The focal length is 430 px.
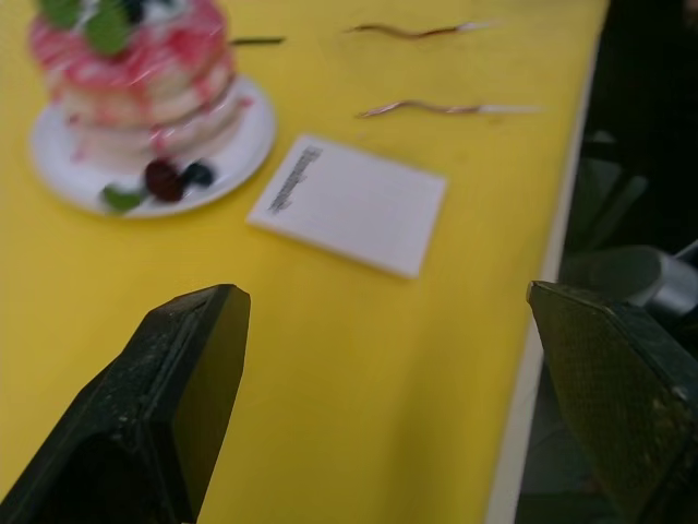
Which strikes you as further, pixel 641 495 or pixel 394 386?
pixel 394 386

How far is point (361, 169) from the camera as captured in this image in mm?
236

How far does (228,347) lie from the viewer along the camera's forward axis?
8.2cm

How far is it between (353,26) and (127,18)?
8.44 inches

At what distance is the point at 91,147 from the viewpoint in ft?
0.655

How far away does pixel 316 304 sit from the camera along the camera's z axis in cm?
19.4

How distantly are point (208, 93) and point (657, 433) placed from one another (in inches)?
8.34

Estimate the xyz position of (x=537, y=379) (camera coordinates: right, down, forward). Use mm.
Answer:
(86, 54, 198)

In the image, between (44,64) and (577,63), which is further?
(577,63)

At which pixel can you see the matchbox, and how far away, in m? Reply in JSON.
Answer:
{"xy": [349, 201], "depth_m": 0.222}

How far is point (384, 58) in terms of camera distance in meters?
0.318

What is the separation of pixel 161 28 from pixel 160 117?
0.036m

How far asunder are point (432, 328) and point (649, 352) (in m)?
0.132

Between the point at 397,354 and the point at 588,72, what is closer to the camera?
the point at 397,354

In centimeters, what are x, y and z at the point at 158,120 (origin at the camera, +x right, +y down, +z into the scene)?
(-8.6, -6.3, 19.2)

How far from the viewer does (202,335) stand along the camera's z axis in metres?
0.070

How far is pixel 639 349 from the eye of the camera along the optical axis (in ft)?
0.216

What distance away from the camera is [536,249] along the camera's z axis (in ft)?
0.756
